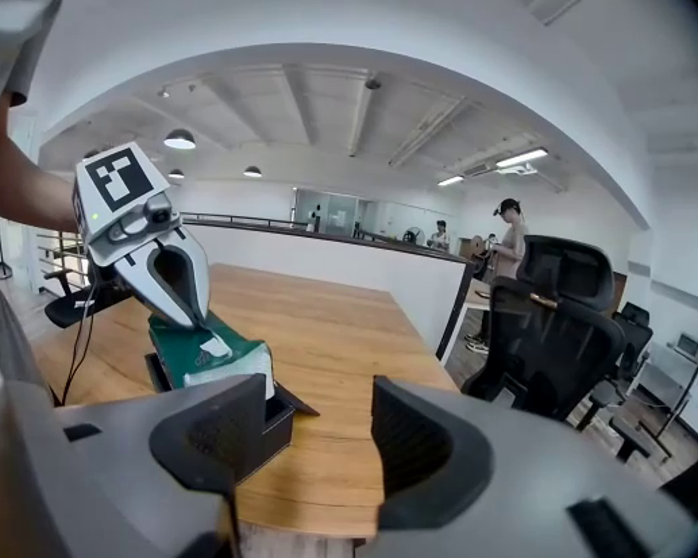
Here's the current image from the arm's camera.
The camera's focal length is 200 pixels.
Along the depth axis, the spot at 404,266 lies beyond the spot at 307,292 by twenty-three centimetres.
Measured from the camera, the closer of the table at 336,341 and the spot at 466,133 is the table at 336,341.
From where the picture was taken, the spot at 261,165 is about five hundred eight centimetres away.
Between the spot at 384,230 and the spot at 350,316, the object deeper in the scene is the spot at 384,230.
Taking depth into account, the spot at 404,266 and the table at 336,341 are sixty-nine centimetres apart.
From the lens, the spot at 473,391 is about eighty-two centimetres away.
The spot at 350,316 lies at a distance from the spot at 466,133 of about four hundred seventy-six centimetres.
Between the spot at 384,230 and the spot at 473,391, the distance is five hundred sixty-five centimetres.
